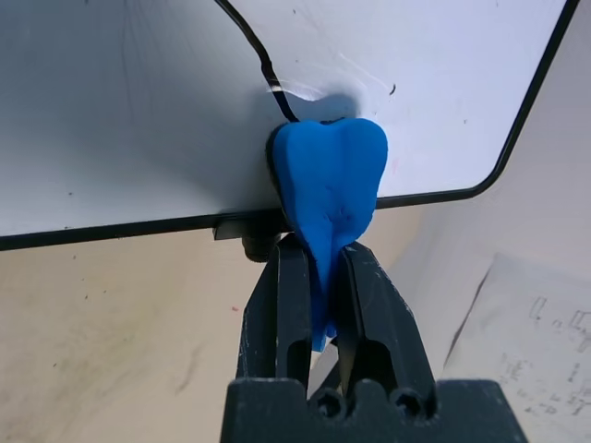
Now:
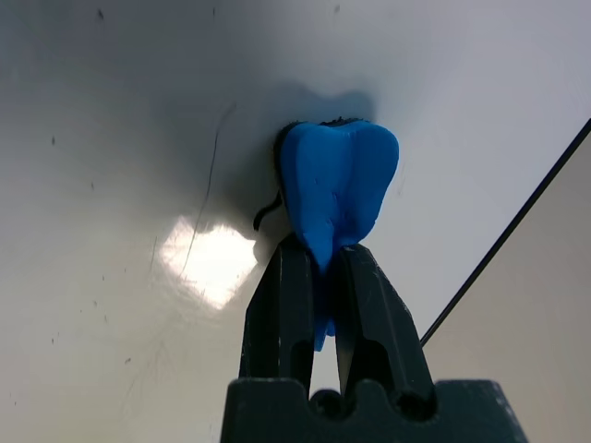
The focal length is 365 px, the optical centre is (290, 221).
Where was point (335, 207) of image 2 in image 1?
moved
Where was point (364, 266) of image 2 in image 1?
on the gripper
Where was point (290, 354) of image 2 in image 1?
on the gripper
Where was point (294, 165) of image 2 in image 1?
moved
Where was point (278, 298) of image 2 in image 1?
on the gripper
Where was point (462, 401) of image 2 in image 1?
on the gripper
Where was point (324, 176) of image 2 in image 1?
moved
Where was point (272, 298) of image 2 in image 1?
on the gripper
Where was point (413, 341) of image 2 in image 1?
on the gripper
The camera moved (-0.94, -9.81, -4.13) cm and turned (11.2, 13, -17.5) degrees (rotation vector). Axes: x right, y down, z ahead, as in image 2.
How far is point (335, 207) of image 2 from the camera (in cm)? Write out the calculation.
Same point in image 1: it moved, so can't triangulate
Depth ≈ 10.7 cm
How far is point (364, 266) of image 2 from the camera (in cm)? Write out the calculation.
Same point in image 1: it moves with the camera, so can't triangulate
Depth ≈ 10.2 cm
